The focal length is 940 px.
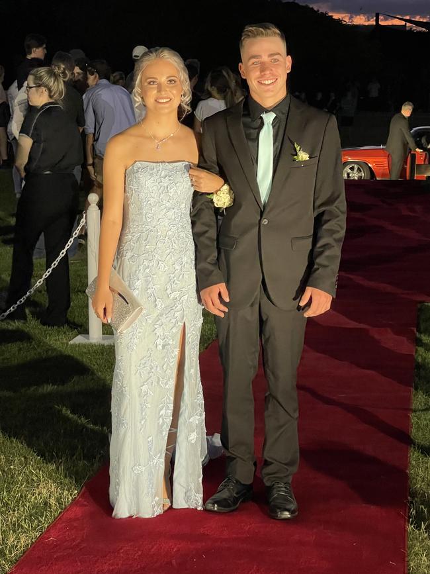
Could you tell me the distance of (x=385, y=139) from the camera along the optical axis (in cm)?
4578

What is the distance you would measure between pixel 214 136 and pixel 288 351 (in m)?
1.05

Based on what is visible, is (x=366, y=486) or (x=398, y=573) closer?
(x=398, y=573)

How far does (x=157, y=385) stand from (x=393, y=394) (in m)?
2.73

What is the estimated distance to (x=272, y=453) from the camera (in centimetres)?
447

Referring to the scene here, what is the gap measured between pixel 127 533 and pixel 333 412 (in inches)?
89.6

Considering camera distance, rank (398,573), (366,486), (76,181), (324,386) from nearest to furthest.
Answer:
(398,573), (366,486), (324,386), (76,181)

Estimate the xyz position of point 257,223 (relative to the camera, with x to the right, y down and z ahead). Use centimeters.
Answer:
(19, -28, 421)

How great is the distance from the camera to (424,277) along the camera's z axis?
10914 millimetres

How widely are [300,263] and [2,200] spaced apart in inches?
585

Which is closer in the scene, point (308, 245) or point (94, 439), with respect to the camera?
point (308, 245)

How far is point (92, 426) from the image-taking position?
593 centimetres

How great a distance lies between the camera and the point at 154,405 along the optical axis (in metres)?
4.33

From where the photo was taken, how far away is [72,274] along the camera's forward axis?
11.2 m

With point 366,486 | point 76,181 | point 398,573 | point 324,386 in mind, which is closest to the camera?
point 398,573

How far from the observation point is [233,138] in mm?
4195

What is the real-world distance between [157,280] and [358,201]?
38.7ft

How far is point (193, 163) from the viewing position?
4.29 m

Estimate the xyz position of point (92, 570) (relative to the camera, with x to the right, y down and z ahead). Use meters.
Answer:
(-0.51, 1.17, 3.90)

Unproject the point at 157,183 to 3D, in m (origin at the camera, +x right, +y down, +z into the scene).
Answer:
(-0.25, -0.45, 4.14)

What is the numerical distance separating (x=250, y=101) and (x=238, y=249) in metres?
0.67

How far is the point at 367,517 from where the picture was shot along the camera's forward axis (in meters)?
4.47
